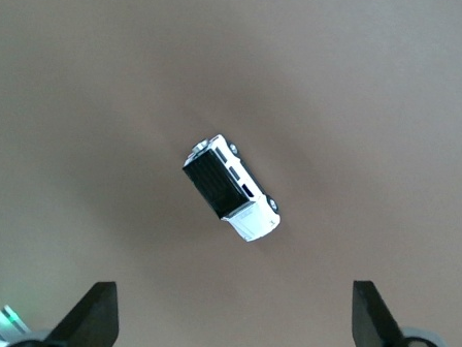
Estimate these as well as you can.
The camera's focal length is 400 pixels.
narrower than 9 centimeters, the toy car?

yes

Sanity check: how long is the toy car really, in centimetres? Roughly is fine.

13 centimeters

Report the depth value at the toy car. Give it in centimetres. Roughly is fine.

43 centimeters

